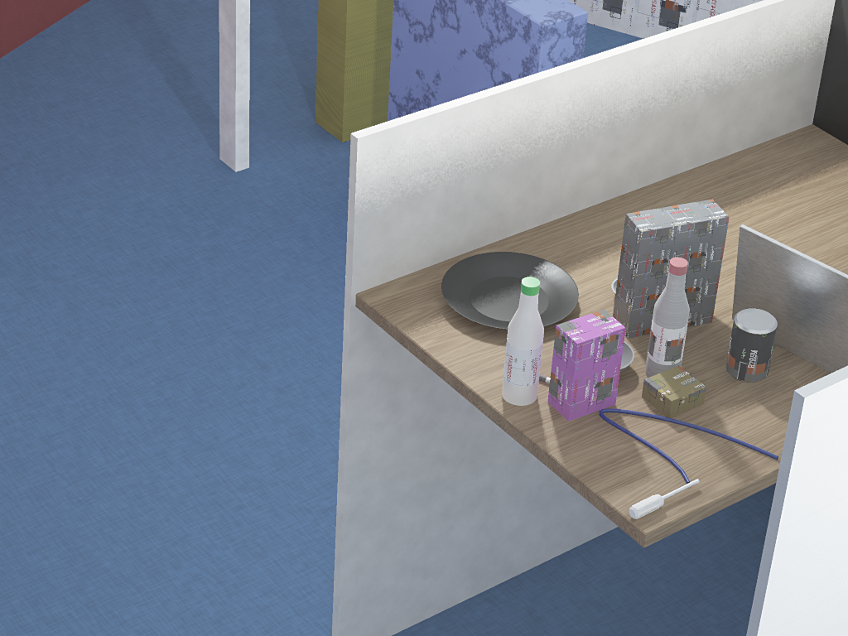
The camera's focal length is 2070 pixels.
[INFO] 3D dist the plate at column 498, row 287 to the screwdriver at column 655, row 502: 0.65m.
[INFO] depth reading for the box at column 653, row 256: 3.57m.
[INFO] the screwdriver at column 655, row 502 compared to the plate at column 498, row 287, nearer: The screwdriver.
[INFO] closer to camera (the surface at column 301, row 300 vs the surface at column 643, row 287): The surface at column 643, row 287.
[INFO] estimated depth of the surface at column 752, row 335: 3.51m.
